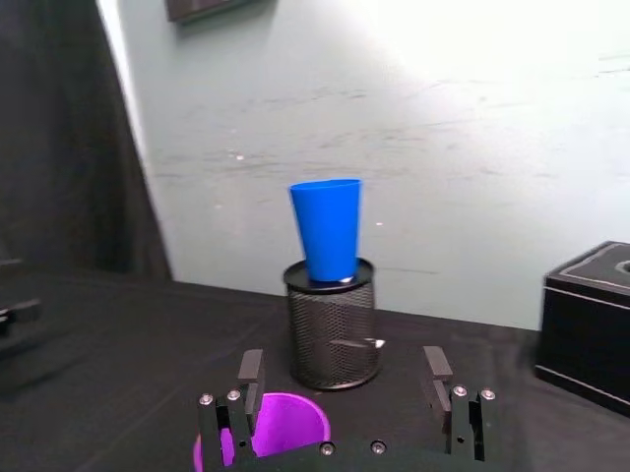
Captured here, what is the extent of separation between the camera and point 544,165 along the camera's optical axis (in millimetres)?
582

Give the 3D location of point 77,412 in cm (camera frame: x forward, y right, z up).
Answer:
(33.9, -20.9, -15.5)

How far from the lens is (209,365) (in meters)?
0.39

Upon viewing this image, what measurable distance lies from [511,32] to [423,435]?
22.08 inches

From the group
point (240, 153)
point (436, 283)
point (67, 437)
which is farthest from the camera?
point (240, 153)

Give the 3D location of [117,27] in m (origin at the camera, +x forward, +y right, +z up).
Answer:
(0.926, -0.475, 0.507)

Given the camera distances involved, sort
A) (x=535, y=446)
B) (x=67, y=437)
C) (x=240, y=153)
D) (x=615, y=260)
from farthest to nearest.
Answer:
(x=240, y=153) > (x=615, y=260) > (x=67, y=437) > (x=535, y=446)

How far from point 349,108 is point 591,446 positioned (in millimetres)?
598

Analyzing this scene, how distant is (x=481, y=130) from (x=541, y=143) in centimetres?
8.8

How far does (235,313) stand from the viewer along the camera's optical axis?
1.684 feet

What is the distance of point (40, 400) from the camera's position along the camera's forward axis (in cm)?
36.0

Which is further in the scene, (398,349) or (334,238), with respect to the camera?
(398,349)

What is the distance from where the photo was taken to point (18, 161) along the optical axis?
76.6 cm

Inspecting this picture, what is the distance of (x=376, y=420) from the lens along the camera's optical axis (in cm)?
30.0

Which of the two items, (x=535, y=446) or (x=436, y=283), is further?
(x=436, y=283)

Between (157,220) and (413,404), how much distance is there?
0.91 metres

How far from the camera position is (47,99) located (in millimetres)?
805

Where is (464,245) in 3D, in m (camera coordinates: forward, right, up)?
(0.675, 0.261, -0.015)

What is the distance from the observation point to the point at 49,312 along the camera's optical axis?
57.0 cm

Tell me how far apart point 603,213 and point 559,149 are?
4.46 inches

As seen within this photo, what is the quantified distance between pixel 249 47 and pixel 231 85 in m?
0.09

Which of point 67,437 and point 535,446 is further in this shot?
point 67,437

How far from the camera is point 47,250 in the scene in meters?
0.82
